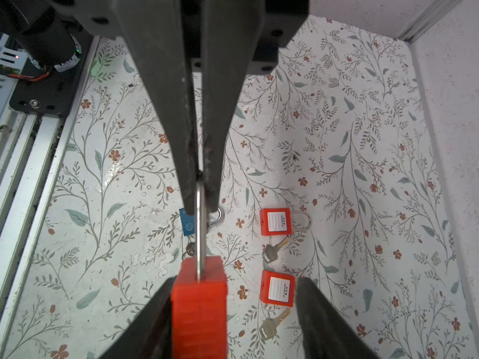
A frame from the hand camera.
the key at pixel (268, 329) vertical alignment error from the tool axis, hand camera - down by 23 centimeters
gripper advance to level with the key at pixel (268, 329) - 10 centimeters
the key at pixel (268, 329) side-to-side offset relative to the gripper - right by 4 centimeters
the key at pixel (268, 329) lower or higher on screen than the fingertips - lower
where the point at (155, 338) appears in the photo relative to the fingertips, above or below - below
